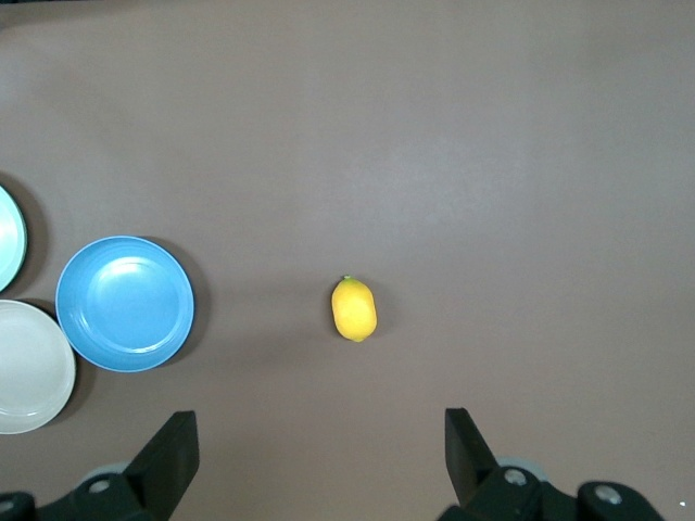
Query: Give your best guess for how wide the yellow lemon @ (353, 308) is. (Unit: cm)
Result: 6.1 centimeters
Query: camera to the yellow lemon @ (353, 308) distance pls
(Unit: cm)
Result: 56.4 centimeters
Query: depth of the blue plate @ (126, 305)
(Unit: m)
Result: 0.614 meters
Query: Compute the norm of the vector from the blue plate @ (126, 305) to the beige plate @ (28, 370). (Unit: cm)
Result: 17.9 centimeters
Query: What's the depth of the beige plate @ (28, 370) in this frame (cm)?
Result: 62.0 centimeters
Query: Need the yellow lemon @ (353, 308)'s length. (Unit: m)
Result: 0.093 meters
